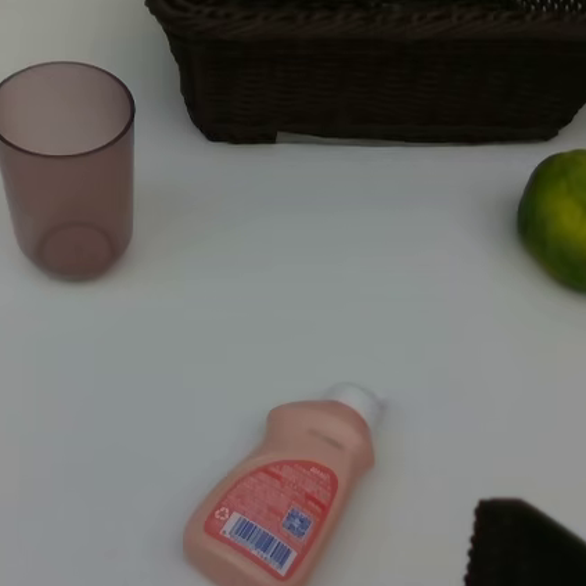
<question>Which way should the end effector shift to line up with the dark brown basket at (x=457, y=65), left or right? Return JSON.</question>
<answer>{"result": "right"}</answer>
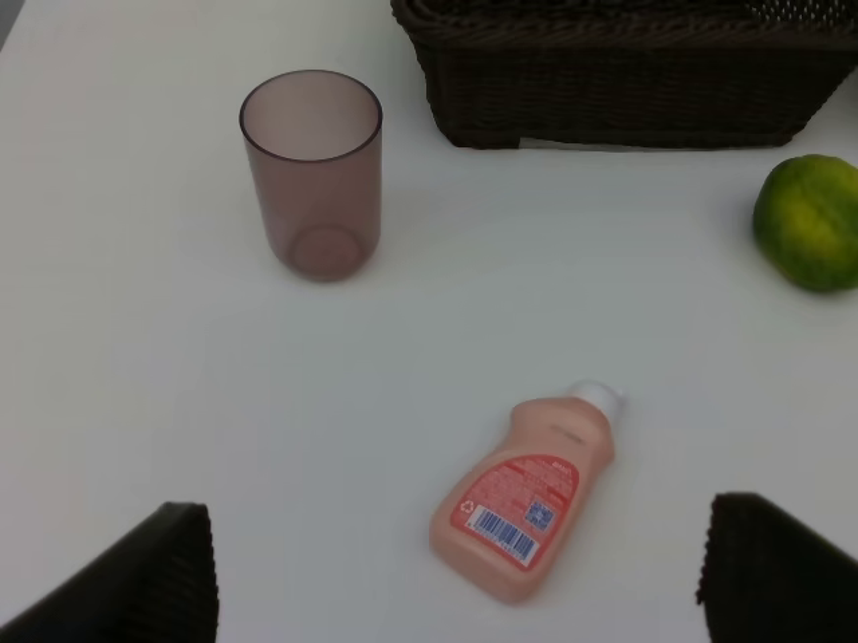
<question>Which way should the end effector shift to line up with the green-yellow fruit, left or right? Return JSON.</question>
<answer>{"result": "right"}</answer>
